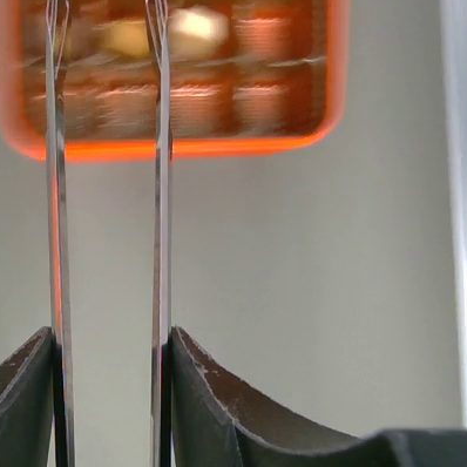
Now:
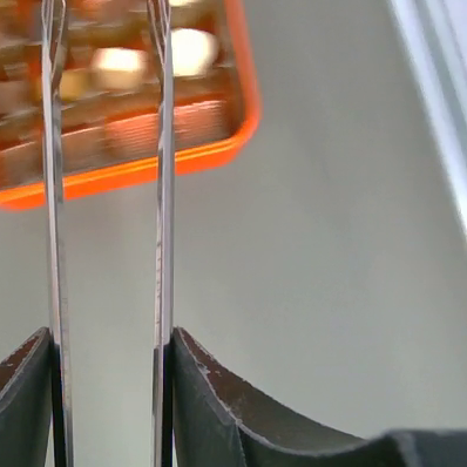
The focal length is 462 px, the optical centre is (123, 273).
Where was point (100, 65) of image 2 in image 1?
[177, 28]
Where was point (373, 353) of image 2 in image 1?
[360, 351]
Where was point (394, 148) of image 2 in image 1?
[416, 169]
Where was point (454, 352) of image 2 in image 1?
[423, 357]
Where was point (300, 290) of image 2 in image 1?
[311, 287]
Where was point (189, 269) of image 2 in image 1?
[214, 253]
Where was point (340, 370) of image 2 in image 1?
[331, 363]
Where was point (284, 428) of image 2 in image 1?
on the gripper
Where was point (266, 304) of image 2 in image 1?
[279, 296]
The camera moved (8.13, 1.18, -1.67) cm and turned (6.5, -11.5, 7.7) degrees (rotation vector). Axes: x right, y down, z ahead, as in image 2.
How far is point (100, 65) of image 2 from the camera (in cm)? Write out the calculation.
Match in image 1: (177, 28)
Lens distortion: small
Without the rotation = (177, 28) rotated by (-6.5, 11.5, -7.7) degrees = (239, 73)
Parallax in x = 239 - 100 = 139 px
Pixels from centre = 239 - 123 = 116 px
Depth = (focal length × move right - pixels from centre × move ahead) / parallax = (462 × 8.13 - 116 × (-1.67)) / 139 = (3756.06 - (-193.72)) / 139 = 3949.78 / 139 = 28.4 cm
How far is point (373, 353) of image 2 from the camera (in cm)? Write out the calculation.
Match in image 1: (360, 351)
Lens distortion: small
Without the rotation = (360, 351) rotated by (-6.5, 11.5, -7.7) degrees = (515, 376)
Parallax in x = 515 - 373 = 142 px
Pixels from centre = 515 - 123 = 392 px
Depth = (focal length × move right - pixels from centre × move ahead) / parallax = (462 × 8.13 - 392 × (-1.67)) / 142 = (3756.06 - (-654.64)) / 142 = 4410.7 / 142 = 31.1 cm
